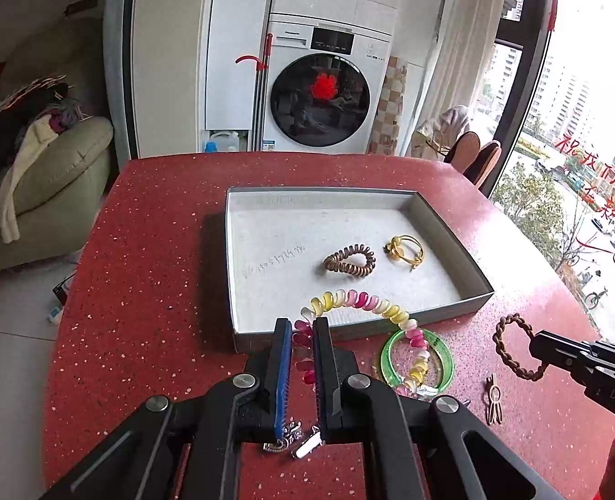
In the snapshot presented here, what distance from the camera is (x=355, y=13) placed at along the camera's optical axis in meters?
0.932

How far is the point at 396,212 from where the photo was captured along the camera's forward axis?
0.427 m

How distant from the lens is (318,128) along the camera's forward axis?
132.9 centimetres

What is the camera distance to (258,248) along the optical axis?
0.321 m

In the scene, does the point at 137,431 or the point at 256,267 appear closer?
the point at 137,431

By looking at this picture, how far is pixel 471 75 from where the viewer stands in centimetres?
96.7

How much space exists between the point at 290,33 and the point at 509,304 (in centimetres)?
126.7

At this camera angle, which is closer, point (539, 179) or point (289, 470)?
point (289, 470)

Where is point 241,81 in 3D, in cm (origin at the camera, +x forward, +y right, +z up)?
(112.4, -30.5, 78.7)

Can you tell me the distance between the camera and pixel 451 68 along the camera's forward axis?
1.020 m

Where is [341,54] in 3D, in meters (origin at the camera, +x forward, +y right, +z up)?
(1.076, 0.159, 0.905)

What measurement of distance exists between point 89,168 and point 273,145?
899 millimetres

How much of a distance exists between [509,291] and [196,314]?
0.412 m

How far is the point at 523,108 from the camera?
888mm

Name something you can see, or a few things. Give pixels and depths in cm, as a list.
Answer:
- grey tray (447,235): 36.3 cm

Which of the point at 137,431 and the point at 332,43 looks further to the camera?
the point at 332,43

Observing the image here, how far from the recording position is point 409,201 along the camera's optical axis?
42.6 cm
